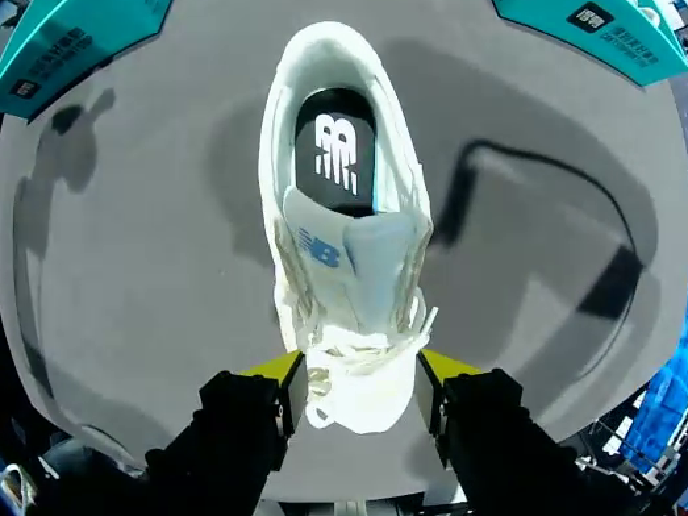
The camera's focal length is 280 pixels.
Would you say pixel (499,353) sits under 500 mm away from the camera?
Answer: Yep
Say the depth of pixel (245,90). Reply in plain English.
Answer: The range from the camera to pixel (245,90) is 212 mm.
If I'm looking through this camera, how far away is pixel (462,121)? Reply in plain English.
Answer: From the look of it, pixel (462,121) is 218 mm from the camera.
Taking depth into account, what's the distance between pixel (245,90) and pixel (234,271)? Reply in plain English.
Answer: In the real scene, pixel (245,90) and pixel (234,271) are separated by 166 mm, point to point.
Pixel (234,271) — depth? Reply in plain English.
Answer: Pixel (234,271) lies at roughly 232 mm from the camera.
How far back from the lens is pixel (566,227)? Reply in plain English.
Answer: Pixel (566,227) has a depth from the camera of 231 mm.
